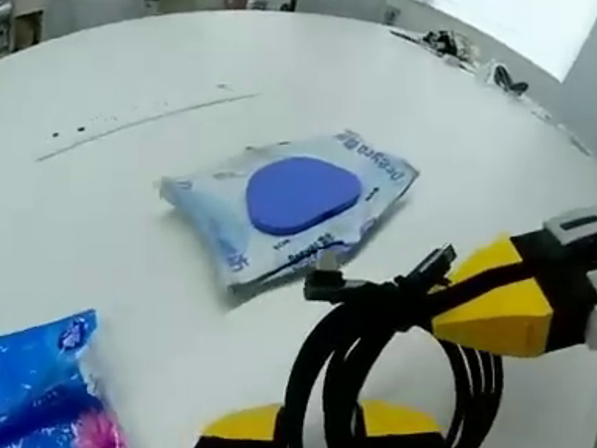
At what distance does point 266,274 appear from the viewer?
211 millimetres

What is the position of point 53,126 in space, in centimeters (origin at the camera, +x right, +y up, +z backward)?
(-29.3, 12.5, -30.0)

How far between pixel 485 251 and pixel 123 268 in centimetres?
21.9

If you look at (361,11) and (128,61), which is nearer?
(128,61)

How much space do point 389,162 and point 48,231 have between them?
1.036 feet

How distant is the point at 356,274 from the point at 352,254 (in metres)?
0.020

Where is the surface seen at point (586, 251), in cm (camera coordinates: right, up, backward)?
(12.6, -0.8, -10.2)

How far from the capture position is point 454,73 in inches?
36.37

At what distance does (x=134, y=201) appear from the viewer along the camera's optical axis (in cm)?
24.6

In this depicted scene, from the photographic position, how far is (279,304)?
21.2 cm

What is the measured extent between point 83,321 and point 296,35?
788 mm

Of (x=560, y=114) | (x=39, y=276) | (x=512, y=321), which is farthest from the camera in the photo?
(x=560, y=114)

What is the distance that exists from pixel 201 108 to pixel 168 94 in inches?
2.45

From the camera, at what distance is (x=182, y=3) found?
2.458 metres

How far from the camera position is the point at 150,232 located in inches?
9.01

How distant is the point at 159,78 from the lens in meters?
0.417

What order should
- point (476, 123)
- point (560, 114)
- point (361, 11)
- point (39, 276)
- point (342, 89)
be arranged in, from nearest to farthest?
point (39, 276), point (342, 89), point (476, 123), point (361, 11), point (560, 114)

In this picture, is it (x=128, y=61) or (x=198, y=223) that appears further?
(x=128, y=61)

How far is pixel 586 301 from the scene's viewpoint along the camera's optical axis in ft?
0.268

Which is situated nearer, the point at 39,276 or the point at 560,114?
the point at 39,276

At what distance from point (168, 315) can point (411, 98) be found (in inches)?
22.13

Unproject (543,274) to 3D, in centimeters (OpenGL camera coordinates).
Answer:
(9.7, -1.7, -10.3)

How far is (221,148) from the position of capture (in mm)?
318
